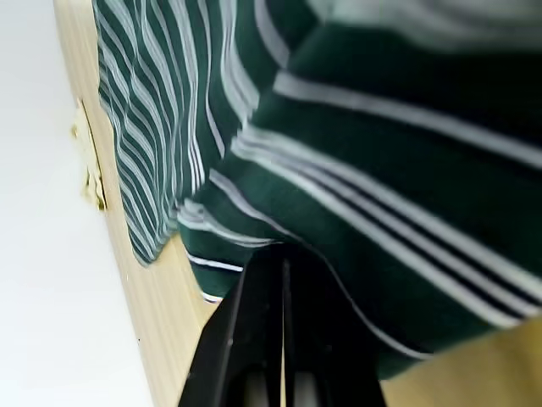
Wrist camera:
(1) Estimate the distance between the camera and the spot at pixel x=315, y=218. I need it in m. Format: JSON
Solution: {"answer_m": 0.074}
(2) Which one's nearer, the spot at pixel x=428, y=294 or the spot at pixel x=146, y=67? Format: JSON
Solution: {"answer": "spot at pixel x=428, y=294"}
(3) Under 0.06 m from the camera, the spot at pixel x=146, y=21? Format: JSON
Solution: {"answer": false}
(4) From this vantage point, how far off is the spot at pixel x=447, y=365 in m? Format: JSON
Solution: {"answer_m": 0.073}
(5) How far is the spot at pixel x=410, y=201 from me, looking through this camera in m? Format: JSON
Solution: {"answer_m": 0.061}
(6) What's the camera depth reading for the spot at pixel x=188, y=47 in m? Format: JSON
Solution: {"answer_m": 0.113}
